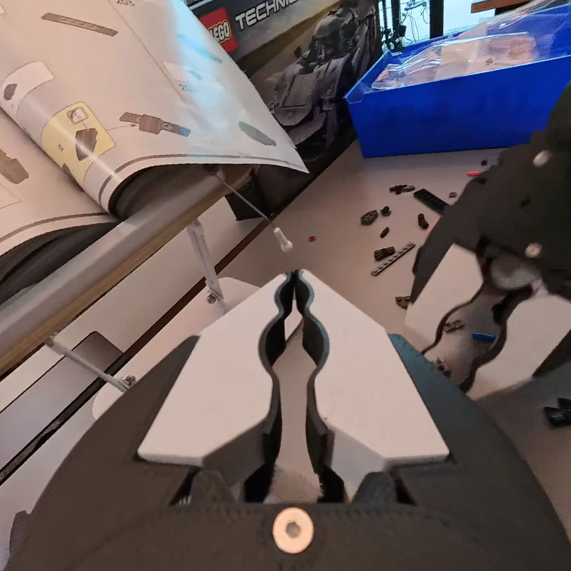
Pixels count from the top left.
the spot at 488,533 camera range (centimeters): 4.8
lens-to-open instruction booklet at 49,82 distance (centimeters): 20.9
sensor-to-spot at 392,0 distance (centimeters): 316.7
the open instruction booklet at 49,82 / the spot at 335,17 distance (centimeters): 47.7
sensor-to-spot at 335,17 distance (centimeters): 52.2
Euclidean the spot at 230,169–the spot at 248,186 (centimeters): 23.2
depth of the spot at 73,178 (centimeters): 21.2
camera range to the spot at 230,169 (centimeters): 28.6
